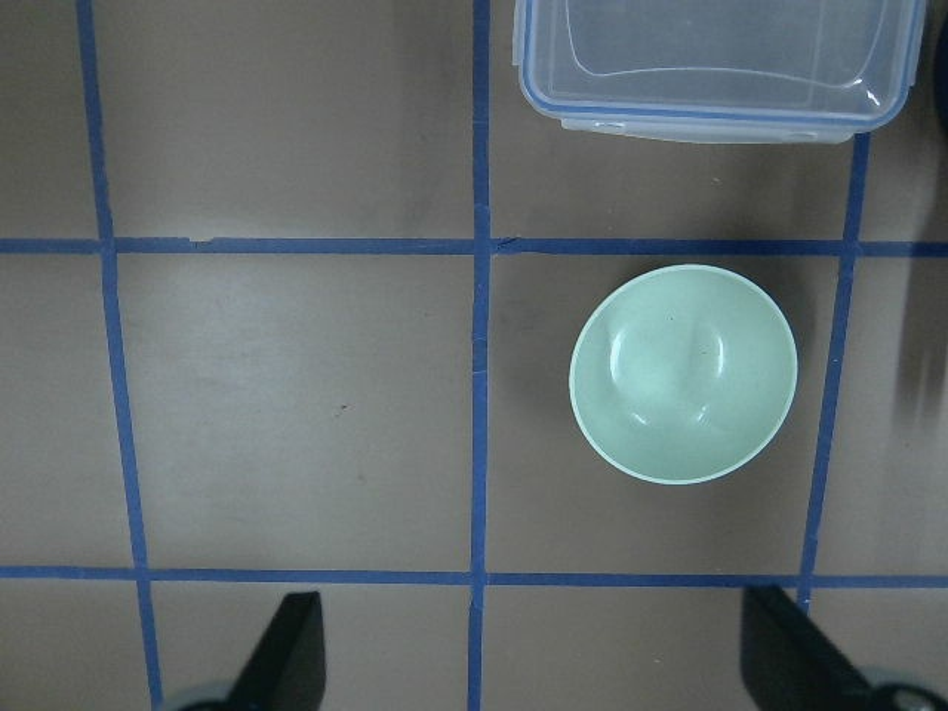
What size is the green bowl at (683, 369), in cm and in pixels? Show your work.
Actual size ≈ 13.2 cm
Opposite edges: (571, 374), (796, 374)
Apparent size = 796 - 571 = 225 px
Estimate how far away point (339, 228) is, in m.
0.444
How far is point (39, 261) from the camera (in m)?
0.450
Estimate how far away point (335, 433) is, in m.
0.475
